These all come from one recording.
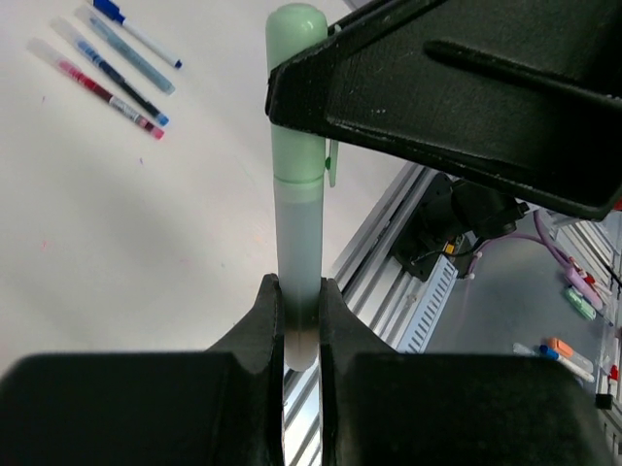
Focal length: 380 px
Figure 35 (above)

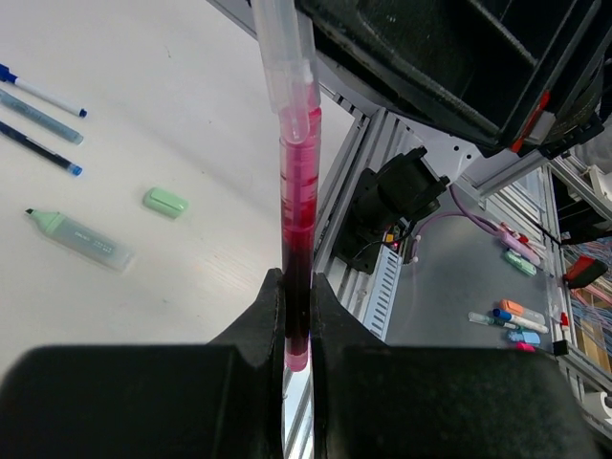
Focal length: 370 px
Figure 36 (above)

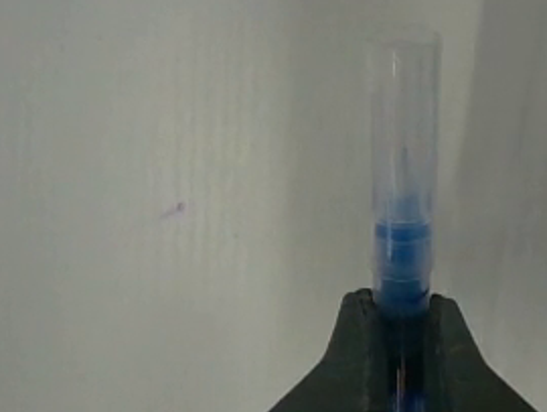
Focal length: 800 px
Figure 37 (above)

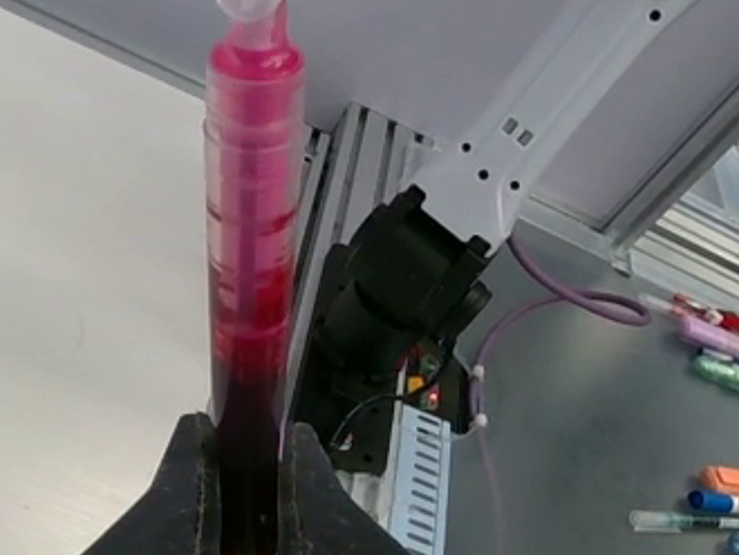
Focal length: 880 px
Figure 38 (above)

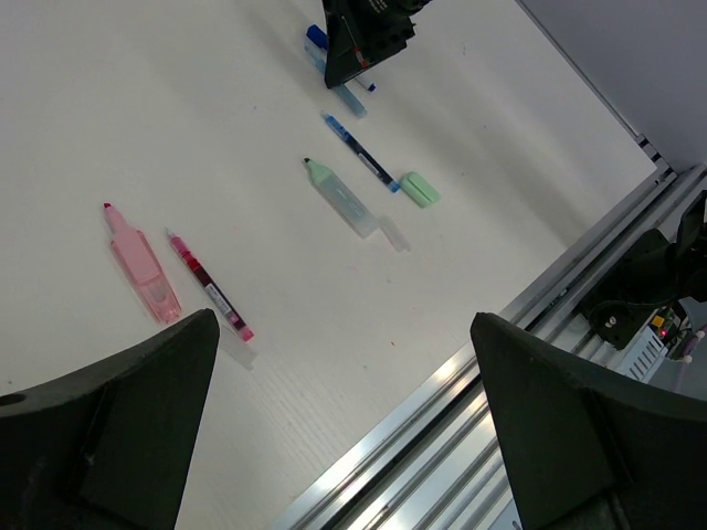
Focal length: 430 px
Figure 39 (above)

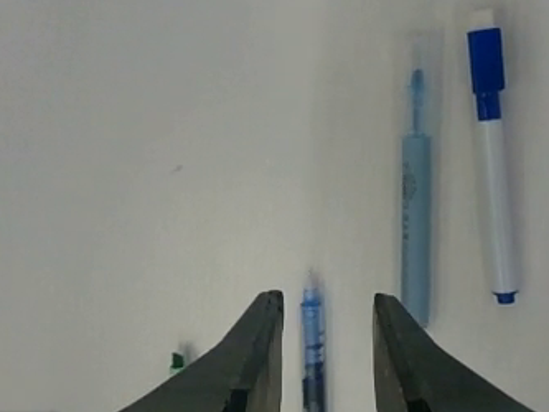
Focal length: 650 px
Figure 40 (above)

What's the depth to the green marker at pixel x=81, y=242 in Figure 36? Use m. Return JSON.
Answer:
{"estimate_m": 0.359}
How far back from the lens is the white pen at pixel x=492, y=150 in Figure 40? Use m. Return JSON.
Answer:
{"estimate_m": 0.238}
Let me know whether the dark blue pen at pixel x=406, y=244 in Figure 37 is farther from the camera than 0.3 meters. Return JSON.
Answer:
{"estimate": false}
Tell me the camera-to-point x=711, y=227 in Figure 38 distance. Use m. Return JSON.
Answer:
{"estimate_m": 1.019}
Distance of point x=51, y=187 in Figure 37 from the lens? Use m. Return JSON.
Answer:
{"estimate_m": 0.185}
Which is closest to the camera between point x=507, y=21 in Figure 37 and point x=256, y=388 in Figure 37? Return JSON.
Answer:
{"estimate": "point x=507, y=21 in Figure 37"}
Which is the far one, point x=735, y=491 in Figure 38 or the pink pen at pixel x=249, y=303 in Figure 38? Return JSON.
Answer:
{"estimate": "point x=735, y=491 in Figure 38"}
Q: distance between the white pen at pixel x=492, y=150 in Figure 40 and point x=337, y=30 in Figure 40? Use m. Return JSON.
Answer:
{"estimate_m": 0.077}
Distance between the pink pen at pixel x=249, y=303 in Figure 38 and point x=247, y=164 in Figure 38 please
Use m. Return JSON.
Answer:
{"estimate_m": 0.018}
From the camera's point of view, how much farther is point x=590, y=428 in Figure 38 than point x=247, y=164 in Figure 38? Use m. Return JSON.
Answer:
{"estimate_m": 0.609}
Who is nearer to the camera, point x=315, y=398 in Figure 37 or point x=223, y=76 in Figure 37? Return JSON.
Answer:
{"estimate": "point x=315, y=398 in Figure 37"}
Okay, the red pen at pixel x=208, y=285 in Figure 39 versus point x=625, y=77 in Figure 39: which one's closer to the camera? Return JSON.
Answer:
{"estimate": "red pen at pixel x=208, y=285 in Figure 39"}
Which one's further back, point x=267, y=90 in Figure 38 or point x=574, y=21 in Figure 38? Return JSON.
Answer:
{"estimate": "point x=574, y=21 in Figure 38"}
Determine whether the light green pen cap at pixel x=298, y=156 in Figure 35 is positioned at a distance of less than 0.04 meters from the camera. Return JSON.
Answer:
{"estimate": false}
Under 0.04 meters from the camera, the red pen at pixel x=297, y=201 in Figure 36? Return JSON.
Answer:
{"estimate": false}
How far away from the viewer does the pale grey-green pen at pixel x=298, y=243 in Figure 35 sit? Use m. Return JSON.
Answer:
{"estimate_m": 0.113}
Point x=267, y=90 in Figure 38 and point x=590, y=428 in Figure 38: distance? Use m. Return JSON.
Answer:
{"estimate_m": 0.654}
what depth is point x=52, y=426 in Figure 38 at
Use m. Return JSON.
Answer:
{"estimate_m": 0.483}
